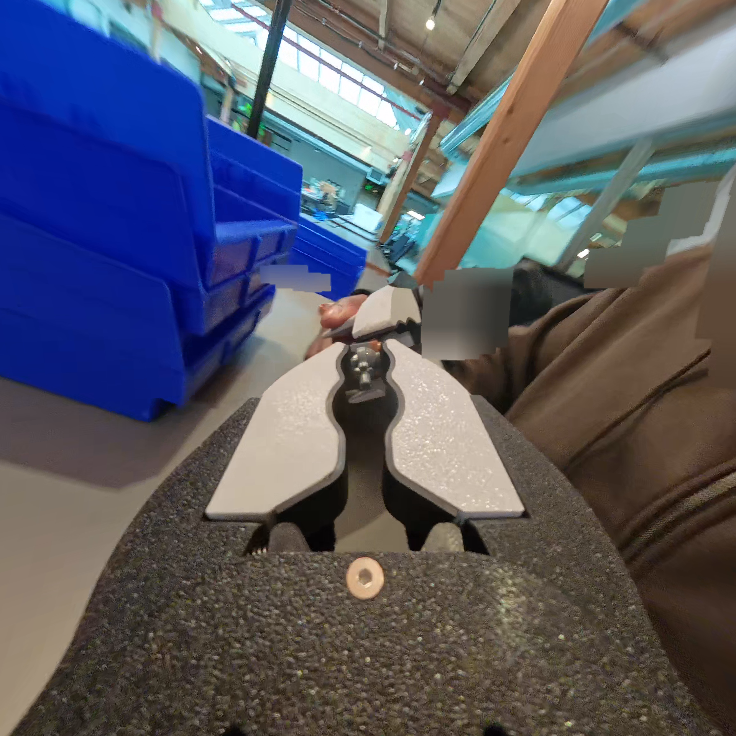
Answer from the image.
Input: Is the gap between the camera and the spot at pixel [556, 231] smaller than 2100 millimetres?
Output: no
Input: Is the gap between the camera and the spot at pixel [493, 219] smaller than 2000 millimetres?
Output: no
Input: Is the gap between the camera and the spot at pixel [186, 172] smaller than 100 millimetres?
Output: no
